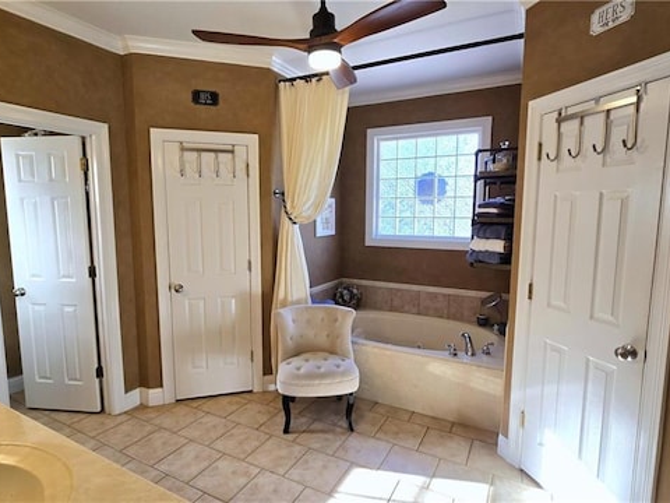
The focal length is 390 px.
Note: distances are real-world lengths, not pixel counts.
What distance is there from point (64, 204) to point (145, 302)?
0.87m

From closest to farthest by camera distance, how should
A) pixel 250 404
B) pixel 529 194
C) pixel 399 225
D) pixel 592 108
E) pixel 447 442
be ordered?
pixel 592 108 → pixel 529 194 → pixel 447 442 → pixel 250 404 → pixel 399 225

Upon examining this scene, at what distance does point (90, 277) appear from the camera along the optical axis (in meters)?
2.75

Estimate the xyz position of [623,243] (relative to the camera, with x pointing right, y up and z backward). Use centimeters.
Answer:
(124, 3, -167)

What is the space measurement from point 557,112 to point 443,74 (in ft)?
5.64

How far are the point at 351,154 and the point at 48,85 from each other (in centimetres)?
275

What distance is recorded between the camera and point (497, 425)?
2658 mm

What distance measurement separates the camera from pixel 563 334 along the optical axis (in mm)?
1964

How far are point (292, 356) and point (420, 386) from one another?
99 centimetres

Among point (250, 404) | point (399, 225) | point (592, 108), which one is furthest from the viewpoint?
point (399, 225)

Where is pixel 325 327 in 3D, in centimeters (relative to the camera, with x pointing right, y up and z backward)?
(-7, -59, -301)

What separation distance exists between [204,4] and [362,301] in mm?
3110

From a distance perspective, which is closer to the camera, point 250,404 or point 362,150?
point 250,404

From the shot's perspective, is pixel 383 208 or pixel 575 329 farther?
pixel 383 208

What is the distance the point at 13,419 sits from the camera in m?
1.04

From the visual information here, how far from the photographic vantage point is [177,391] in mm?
3064

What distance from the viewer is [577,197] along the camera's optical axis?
1.86 m

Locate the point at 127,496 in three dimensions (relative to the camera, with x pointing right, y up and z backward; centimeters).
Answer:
(-41, -49, -78)

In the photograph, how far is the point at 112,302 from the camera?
2801 millimetres

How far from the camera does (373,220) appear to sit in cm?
431

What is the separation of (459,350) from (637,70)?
2.64 meters

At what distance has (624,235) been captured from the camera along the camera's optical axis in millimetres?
1660

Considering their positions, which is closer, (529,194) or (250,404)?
(529,194)
